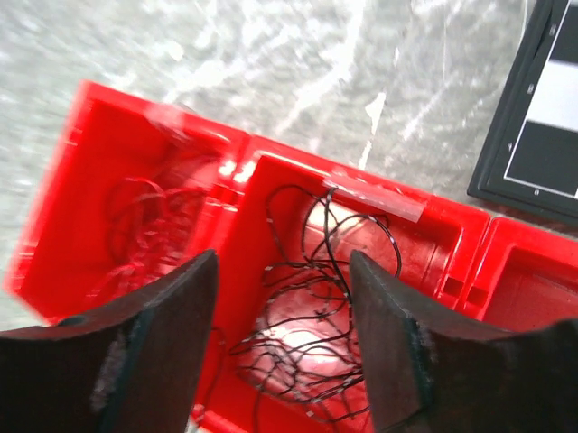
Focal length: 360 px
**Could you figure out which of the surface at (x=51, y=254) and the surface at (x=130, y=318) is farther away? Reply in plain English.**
Given the surface at (x=51, y=254) and the surface at (x=130, y=318), the farther one from the lens is the surface at (x=51, y=254).

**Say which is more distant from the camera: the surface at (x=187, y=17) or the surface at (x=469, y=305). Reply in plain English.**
Depth comparison of the surface at (x=187, y=17) and the surface at (x=469, y=305): the farther is the surface at (x=187, y=17).

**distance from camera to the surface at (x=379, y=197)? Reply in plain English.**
From the lens, the surface at (x=379, y=197) is about 15.9 cm away.

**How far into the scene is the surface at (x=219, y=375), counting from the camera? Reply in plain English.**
The surface at (x=219, y=375) is at a depth of 22.7 cm.

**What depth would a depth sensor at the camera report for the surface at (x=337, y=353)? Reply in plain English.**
Measured from the camera, the surface at (x=337, y=353) is 23.0 cm away.

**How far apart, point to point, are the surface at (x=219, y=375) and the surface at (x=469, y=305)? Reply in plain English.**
The distance of the surface at (x=219, y=375) from the surface at (x=469, y=305) is about 16.0 cm.

